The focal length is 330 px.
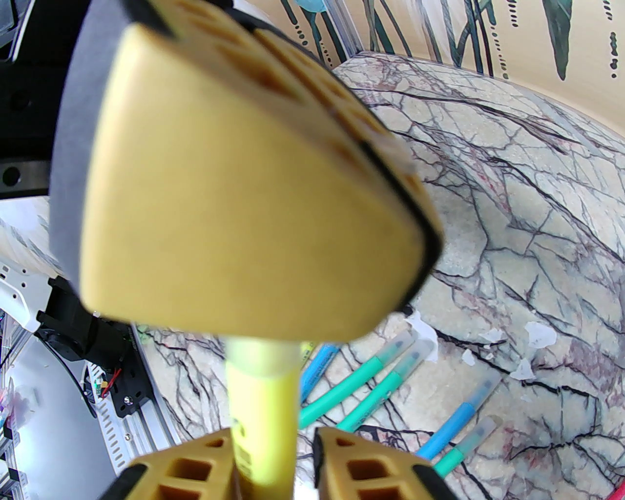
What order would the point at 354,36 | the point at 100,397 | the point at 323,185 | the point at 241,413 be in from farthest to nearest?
the point at 354,36, the point at 100,397, the point at 241,413, the point at 323,185

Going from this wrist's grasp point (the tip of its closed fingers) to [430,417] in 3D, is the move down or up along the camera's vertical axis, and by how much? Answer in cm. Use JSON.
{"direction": "down", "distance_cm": 8.5}

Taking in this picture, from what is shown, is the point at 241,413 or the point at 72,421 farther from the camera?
the point at 72,421

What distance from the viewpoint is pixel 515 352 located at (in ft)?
0.70

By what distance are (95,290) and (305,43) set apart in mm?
786

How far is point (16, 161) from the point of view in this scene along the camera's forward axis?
0.06 meters

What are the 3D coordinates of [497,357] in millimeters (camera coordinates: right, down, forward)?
(183, 89, 220)

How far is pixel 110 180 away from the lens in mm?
29

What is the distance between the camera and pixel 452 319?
0.851 ft

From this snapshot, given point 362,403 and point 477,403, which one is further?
point 362,403

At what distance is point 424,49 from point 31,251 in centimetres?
94.4

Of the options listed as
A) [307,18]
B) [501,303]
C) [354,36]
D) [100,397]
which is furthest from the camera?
[354,36]

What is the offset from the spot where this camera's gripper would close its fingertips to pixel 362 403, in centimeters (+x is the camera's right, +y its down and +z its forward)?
(6.5, 7.5, 15.6)

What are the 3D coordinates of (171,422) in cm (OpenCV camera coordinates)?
(-12.6, 19.4, 32.2)

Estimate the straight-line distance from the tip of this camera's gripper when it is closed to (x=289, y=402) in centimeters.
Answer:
3.5

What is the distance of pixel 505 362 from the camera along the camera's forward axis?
0.21m

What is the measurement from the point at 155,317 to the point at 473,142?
17.47 inches

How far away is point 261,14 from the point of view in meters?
0.56

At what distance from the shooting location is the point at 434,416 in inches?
8.66

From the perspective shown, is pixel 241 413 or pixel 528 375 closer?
pixel 241 413

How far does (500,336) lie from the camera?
0.23 metres

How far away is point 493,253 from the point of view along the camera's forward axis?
27.1 cm

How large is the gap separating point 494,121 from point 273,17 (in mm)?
508

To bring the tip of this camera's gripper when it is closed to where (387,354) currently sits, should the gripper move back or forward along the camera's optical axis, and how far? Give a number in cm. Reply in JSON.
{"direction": "forward", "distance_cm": 17.4}

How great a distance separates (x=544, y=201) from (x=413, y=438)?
0.28 m

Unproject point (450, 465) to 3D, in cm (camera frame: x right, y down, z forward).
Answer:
(12.8, 16.0, 17.9)

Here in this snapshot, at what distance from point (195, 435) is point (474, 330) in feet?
0.97
